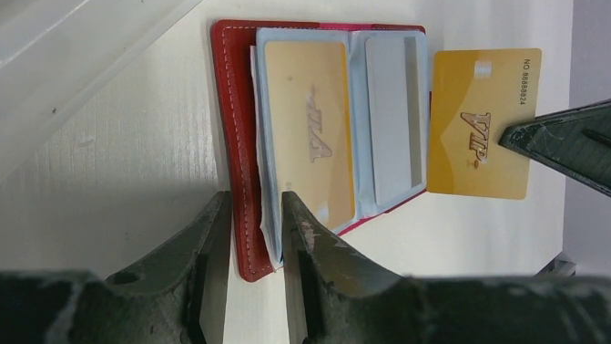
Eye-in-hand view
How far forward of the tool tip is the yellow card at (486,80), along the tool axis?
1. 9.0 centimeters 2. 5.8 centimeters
1
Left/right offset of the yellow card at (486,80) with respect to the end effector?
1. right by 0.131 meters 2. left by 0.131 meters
1
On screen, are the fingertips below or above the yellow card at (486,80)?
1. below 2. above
1
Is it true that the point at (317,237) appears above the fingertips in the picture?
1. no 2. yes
1
